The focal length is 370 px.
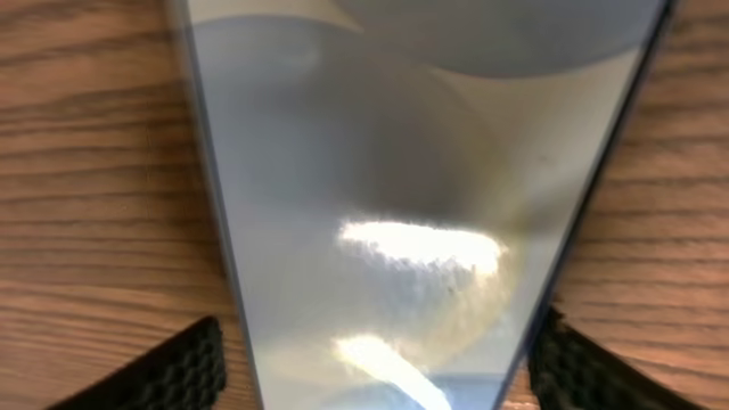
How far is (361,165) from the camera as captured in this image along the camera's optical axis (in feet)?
0.23

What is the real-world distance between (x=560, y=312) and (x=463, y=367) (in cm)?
3.1

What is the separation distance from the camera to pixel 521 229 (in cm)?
7.2

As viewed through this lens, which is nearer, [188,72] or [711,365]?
[188,72]

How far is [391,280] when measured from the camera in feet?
0.26

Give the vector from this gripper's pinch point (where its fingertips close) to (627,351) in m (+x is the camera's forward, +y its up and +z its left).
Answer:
(0.007, -0.007, -0.074)

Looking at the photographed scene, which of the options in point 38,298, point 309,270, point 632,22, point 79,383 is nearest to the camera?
point 632,22

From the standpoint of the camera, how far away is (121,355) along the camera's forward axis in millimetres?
136

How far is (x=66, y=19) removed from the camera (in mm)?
73

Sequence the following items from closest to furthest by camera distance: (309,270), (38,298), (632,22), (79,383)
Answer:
(632,22)
(309,270)
(38,298)
(79,383)

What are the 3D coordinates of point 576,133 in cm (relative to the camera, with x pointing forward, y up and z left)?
(6.9, 1.4, -4.0)

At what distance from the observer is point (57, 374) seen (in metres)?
0.15

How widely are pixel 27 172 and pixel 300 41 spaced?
8.6 centimetres

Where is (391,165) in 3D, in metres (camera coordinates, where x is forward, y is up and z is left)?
(0.068, 0.007, -0.005)

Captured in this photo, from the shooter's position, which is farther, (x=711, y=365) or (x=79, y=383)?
(x=79, y=383)

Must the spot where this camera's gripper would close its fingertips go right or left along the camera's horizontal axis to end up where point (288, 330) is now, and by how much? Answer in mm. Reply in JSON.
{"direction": "left", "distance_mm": 18}

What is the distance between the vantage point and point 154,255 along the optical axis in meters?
0.10

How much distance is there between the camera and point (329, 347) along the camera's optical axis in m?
0.09

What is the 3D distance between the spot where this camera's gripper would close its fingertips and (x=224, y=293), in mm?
44

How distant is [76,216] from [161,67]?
0.06 m

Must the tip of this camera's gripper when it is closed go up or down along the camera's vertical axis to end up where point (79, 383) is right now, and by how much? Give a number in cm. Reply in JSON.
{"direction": "down", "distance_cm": 4.0}

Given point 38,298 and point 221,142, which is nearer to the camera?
point 221,142

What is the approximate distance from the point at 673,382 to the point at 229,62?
0.14 metres

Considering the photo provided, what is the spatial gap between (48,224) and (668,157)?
0.15 metres

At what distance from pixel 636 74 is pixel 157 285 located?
0.426 ft

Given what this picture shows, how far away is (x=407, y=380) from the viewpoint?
0.09m

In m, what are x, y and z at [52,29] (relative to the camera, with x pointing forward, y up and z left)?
(0.074, 0.036, 0.063)
